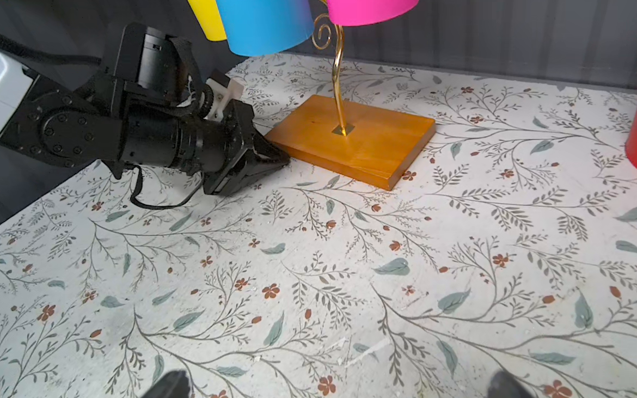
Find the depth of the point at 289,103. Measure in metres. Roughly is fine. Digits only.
0.63
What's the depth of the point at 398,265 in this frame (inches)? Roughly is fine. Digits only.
14
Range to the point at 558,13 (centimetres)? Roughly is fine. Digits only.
47
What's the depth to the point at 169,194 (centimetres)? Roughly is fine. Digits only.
52
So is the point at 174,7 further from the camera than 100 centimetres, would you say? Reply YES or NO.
NO
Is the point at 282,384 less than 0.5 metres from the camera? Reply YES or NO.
YES
